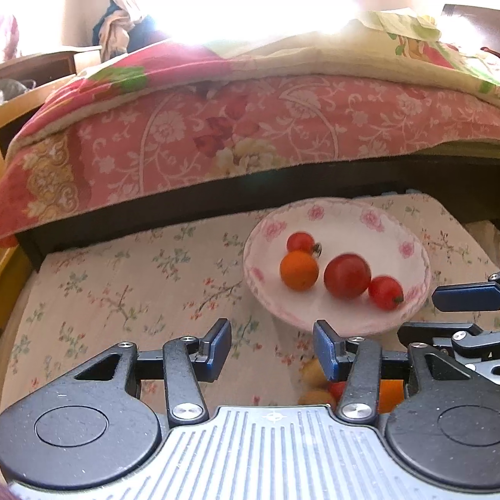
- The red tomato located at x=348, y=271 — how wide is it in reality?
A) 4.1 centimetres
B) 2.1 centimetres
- A
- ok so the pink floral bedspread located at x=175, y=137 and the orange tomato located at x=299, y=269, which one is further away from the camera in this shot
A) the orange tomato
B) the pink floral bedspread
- B
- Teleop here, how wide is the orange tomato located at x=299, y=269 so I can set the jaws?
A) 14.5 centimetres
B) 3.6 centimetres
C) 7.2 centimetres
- B
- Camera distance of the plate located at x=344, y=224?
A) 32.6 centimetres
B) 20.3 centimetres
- A
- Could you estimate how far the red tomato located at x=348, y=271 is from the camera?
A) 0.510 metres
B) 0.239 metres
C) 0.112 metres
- B
